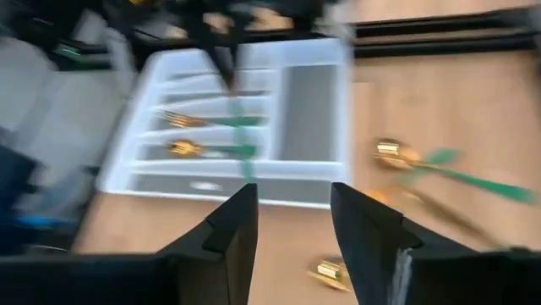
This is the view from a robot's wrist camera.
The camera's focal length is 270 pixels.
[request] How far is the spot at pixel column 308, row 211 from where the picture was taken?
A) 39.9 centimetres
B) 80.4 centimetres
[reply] A
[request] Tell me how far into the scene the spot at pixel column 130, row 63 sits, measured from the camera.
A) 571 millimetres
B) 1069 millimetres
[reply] A
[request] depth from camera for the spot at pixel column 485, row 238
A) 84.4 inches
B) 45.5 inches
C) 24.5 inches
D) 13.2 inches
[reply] D
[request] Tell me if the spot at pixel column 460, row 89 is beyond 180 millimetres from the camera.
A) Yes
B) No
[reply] A
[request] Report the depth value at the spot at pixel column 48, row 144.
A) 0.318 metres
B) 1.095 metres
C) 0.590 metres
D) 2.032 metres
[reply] C
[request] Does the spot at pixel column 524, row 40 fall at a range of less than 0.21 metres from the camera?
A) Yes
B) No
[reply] B
